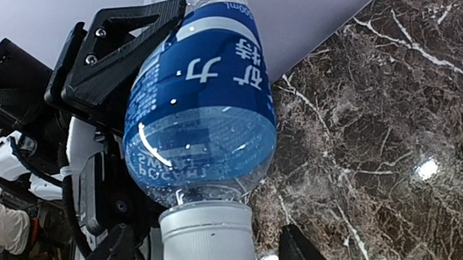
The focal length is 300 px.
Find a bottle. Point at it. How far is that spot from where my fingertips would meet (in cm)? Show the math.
Where the fingertips would meet: at (206, 240), depth ≈ 9.4 cm
Bottle: at (200, 134), depth ≈ 10.0 cm
Ahead = object depth - fingertip depth = 10.0 - 9.4 = 0.6 cm
Right of the fingertips ≈ -0.2 cm
Down from the fingertips ≈ -3.6 cm
Distance = √(ahead² + right² + down²) = √(0.6² + (-0.2)² + (-3.6)²) = 3.7 cm
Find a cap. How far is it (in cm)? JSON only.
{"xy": [208, 244], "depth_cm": 8.0}
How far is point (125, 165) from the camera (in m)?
0.165
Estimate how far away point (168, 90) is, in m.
0.107
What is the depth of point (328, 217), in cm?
31.9
